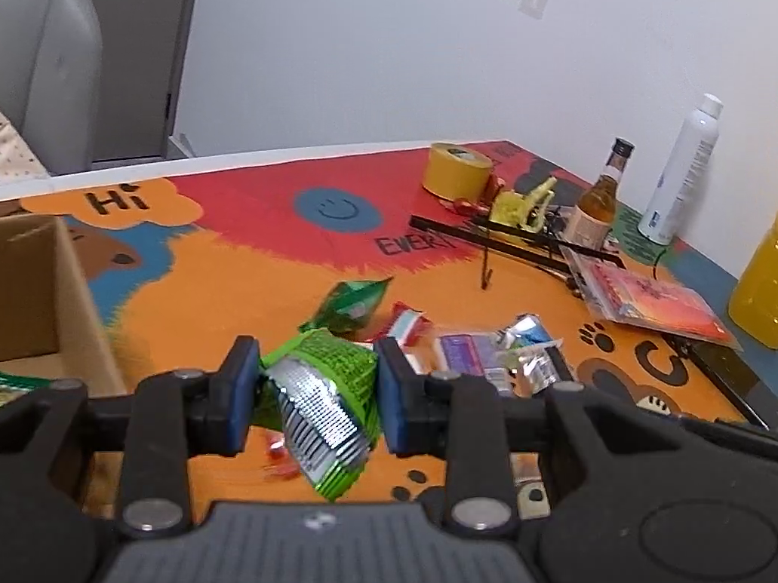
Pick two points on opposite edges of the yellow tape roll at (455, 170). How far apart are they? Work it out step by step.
True size ≈ 7.8 cm
Opposite edges: (425, 166), (487, 183)
Size in pixels = √((487 - 425)² + (183 - 166)²) = 64 px
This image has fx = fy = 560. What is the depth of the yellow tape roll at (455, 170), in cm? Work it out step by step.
Depth = focal length × true size / size in pixels = 560 × 7.8 / 64 = 68.2 cm
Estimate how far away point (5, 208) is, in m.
0.44
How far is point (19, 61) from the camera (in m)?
0.89
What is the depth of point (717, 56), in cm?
70.2
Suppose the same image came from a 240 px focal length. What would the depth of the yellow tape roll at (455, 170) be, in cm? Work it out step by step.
Depth = focal length × true size / size in pixels = 240 × 7.8 / 64 = 29.2 cm
